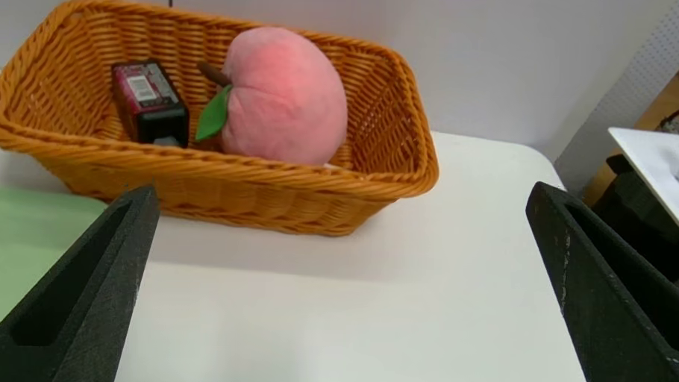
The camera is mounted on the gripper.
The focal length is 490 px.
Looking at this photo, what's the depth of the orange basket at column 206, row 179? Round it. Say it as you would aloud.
thirty-one centimetres
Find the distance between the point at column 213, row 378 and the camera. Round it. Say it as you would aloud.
twenty-eight centimetres
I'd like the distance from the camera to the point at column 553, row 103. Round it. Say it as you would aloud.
fifty-four centimetres
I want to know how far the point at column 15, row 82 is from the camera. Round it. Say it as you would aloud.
thirty-one centimetres
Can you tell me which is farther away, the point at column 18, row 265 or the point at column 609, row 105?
the point at column 609, row 105
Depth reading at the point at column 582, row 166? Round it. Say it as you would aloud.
one hundred fifty-seven centimetres
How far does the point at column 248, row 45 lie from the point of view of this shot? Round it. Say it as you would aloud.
thirty-seven centimetres
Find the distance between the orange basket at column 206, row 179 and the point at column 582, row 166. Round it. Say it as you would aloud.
one hundred fifty-one centimetres
